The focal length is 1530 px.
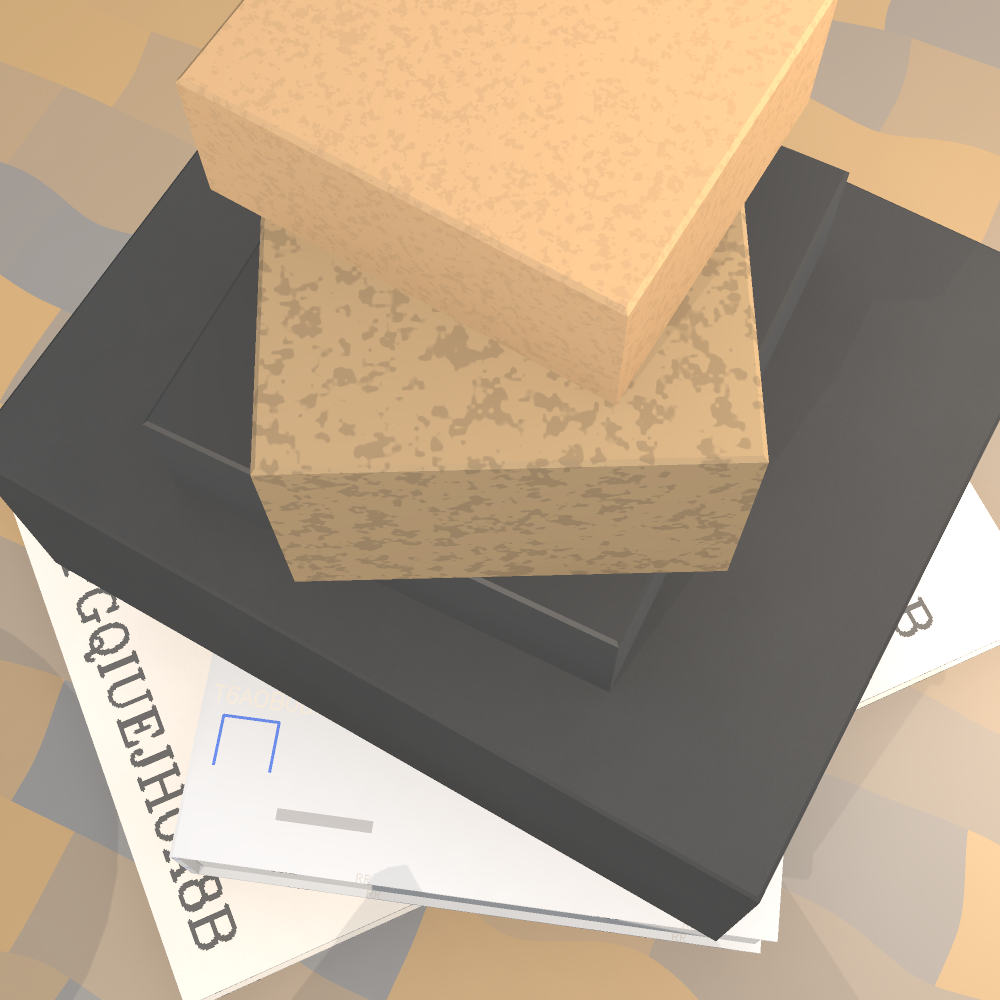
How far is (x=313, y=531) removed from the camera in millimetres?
255

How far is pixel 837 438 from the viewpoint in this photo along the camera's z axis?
0.33 meters

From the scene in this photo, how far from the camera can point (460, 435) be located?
233mm

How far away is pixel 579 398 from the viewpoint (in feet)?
0.77

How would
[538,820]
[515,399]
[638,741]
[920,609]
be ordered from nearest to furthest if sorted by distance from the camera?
[515,399]
[638,741]
[538,820]
[920,609]

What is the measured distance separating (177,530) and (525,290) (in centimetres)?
12.8

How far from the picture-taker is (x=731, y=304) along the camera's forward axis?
0.24 meters

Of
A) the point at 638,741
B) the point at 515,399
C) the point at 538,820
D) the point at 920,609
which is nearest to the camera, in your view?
the point at 515,399

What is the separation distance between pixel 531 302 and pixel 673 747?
0.377 feet

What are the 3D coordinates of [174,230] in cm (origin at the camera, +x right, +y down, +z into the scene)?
(-7.3, -6.1, 34.5)

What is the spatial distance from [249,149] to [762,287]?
0.377 ft

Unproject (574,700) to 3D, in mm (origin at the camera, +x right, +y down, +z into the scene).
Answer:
(15, 40, 304)

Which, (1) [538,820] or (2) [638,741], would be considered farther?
(1) [538,820]

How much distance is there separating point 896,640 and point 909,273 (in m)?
0.11

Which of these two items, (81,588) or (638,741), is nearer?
(638,741)

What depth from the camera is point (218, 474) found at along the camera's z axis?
0.978 feet

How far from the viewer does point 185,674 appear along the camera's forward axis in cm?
40.9

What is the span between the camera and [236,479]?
295 mm

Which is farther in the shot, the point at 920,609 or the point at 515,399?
the point at 920,609

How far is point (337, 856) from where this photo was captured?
363 mm

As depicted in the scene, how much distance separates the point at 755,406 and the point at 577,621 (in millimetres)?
60

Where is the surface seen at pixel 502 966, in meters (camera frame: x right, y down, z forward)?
(0.001, 0.119, 0.390)

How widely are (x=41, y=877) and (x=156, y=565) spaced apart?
127 millimetres
